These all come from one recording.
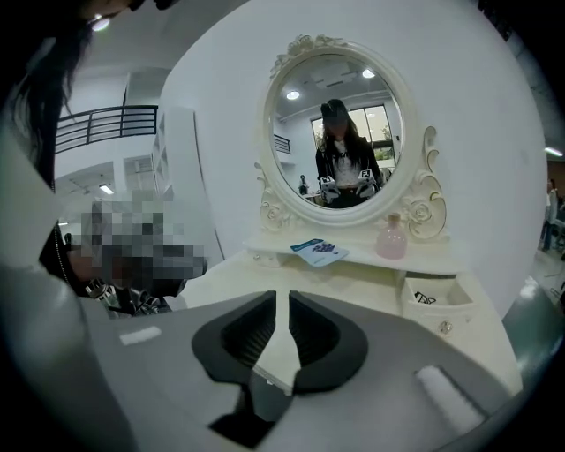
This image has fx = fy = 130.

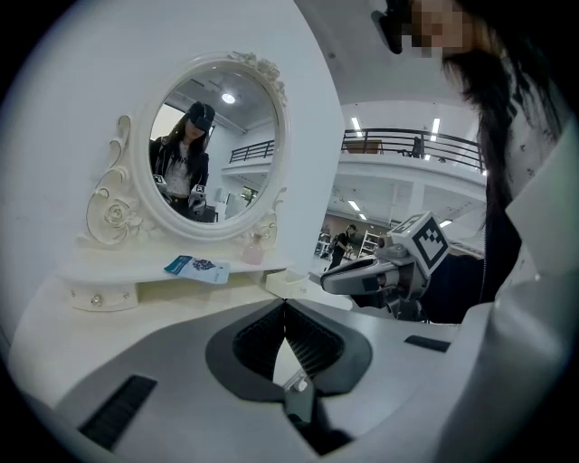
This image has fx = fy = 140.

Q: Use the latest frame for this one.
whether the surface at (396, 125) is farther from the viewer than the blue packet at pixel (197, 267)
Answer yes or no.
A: Yes.
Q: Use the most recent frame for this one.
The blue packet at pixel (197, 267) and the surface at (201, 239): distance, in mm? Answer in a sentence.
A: It comes to 103 millimeters.
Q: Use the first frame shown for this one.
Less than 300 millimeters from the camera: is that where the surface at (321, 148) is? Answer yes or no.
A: No.
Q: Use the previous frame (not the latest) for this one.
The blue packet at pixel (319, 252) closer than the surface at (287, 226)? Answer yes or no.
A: Yes.
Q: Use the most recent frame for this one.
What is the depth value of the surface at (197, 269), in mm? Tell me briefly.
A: Roughly 297 millimeters from the viewpoint.
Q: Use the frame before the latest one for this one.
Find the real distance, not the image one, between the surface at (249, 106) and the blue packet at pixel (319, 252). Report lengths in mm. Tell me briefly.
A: Best guess: 685 millimeters.
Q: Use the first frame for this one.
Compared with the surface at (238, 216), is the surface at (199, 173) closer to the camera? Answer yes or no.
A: No.
